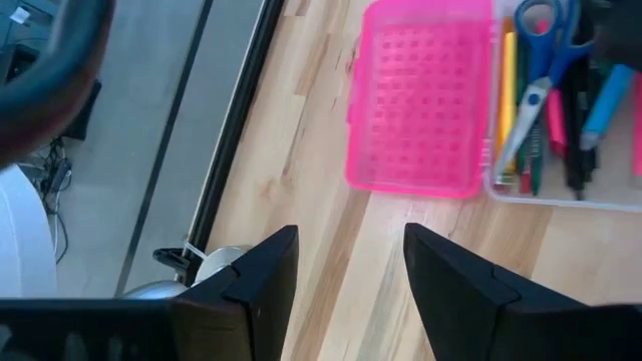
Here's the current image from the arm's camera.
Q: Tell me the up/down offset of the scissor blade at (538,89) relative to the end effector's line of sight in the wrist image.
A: Up 36 mm.
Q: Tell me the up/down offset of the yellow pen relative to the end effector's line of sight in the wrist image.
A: Up 63 mm.
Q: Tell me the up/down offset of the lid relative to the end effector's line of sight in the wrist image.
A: Up 25 mm.
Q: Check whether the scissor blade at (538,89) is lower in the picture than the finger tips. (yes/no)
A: No.
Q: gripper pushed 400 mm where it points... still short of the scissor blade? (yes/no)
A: No.
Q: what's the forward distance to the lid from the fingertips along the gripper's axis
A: ~274 mm.
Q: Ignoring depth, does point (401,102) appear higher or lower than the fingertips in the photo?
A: Higher.
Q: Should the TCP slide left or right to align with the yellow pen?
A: Right.
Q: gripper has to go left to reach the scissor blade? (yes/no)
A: No.
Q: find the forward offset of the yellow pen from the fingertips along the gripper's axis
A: ~235 mm.
